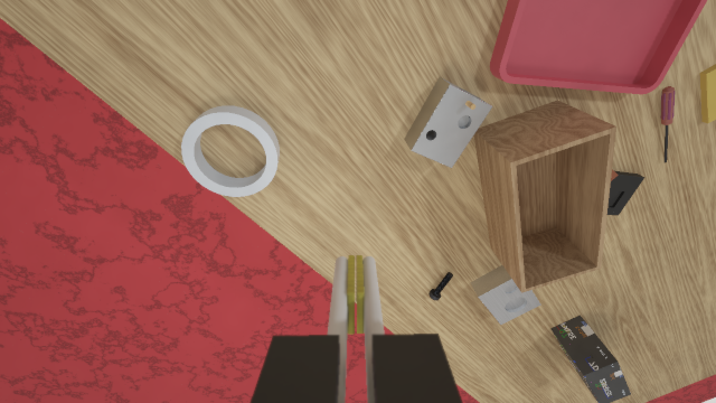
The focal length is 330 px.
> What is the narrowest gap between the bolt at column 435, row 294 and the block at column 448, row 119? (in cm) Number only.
20.0
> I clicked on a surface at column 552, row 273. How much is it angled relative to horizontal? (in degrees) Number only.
89
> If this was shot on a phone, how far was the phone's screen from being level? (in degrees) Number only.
33
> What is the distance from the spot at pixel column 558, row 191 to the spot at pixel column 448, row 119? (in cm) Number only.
21.6
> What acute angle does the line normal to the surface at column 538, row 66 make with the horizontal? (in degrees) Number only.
90
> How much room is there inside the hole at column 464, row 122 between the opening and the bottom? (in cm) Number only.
0.7
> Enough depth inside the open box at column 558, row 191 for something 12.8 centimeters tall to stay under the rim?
no
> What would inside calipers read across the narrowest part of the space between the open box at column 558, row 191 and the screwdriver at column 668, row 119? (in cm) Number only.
12.4
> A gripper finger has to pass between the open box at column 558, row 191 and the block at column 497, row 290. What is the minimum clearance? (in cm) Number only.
4.2
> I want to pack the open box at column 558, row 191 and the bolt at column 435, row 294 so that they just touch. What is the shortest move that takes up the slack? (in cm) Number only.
7.1
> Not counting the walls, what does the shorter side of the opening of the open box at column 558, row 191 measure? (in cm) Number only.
9.3
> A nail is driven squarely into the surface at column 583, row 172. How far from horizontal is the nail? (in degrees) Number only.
0
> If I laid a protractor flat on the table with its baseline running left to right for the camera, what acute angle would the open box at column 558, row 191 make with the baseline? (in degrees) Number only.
71
